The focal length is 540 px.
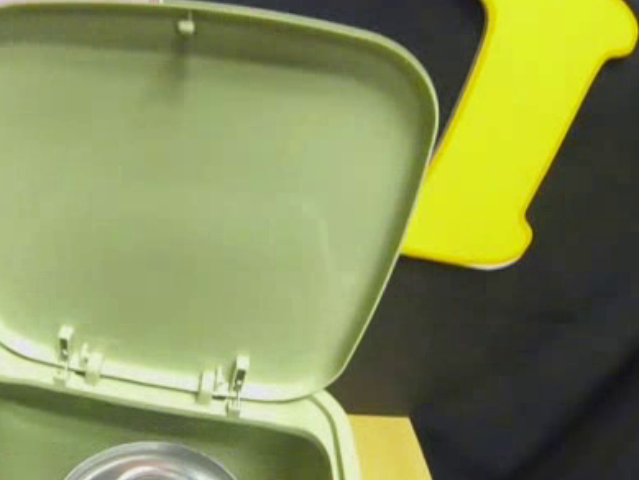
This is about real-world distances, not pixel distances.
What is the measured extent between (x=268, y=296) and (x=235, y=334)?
2.9 cm

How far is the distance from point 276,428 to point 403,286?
0.802ft

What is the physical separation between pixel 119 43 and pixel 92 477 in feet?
0.527

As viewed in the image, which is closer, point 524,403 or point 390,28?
point 390,28

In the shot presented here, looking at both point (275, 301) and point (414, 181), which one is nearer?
point (414, 181)

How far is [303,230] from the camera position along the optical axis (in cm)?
21.6

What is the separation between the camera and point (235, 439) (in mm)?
267

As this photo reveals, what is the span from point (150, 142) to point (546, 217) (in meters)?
0.373

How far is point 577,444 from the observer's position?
60.9cm

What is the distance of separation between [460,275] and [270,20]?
1.172 ft

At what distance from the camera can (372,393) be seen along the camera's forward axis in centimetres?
57.5

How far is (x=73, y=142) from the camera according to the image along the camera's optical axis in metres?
0.184

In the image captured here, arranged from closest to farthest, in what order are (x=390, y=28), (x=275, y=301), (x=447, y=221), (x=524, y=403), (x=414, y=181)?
(x=414, y=181) → (x=275, y=301) → (x=390, y=28) → (x=447, y=221) → (x=524, y=403)

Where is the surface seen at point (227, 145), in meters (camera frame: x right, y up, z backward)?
(-0.033, 0.040, -0.193)

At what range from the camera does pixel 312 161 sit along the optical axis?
20.1cm

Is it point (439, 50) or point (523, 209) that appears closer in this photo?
point (439, 50)

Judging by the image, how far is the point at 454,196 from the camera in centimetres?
41.6

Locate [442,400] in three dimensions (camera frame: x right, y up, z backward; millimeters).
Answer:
(158, -208, -595)

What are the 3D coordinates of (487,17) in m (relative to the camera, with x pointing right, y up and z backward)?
(0.131, 0.173, -0.330)

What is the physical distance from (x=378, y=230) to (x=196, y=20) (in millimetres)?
116

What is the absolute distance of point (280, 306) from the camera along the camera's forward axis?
0.234 m

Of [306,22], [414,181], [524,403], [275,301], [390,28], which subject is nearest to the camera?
[306,22]

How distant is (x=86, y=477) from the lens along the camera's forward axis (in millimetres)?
112
